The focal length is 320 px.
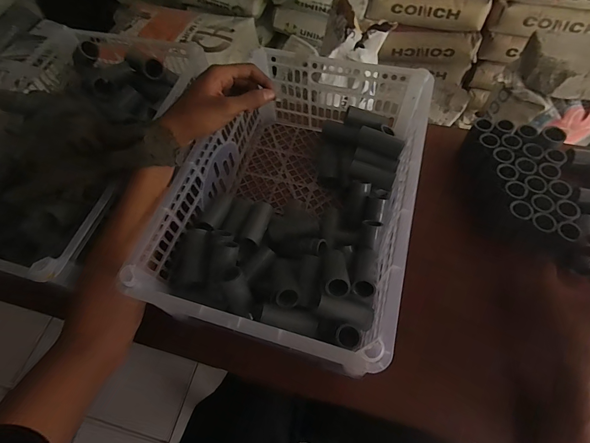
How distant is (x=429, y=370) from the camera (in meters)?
0.437

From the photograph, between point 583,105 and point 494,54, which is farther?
point 494,54

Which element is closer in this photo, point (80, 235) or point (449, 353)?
point (80, 235)

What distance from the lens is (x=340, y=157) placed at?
0.518m

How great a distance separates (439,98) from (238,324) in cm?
105.8

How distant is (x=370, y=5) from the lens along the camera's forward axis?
1.134 meters

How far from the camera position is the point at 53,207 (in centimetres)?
39.0

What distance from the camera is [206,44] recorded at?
41.63 inches

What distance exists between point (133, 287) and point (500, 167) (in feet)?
1.629

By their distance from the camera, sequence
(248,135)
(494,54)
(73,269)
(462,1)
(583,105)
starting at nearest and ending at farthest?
(73,269) < (248,135) < (583,105) < (462,1) < (494,54)

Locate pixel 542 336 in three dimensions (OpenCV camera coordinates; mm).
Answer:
(291, 135, 376)

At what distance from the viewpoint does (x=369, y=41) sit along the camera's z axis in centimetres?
89.3

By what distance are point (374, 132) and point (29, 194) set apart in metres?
0.479

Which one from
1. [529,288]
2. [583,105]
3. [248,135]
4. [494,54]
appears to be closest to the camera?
[529,288]

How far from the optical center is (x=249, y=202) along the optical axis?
0.470 meters

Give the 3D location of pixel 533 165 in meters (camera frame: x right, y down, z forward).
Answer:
(0.340, -0.080, 0.457)

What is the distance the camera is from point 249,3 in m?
1.195

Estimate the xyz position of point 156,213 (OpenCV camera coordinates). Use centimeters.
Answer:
(-15.7, -0.9, 36.4)

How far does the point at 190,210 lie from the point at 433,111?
92.1 cm

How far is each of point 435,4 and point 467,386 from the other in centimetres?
117.9

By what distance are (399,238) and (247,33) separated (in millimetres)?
1073

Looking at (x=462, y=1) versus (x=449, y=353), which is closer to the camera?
(x=449, y=353)

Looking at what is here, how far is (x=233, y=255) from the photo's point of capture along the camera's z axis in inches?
15.29
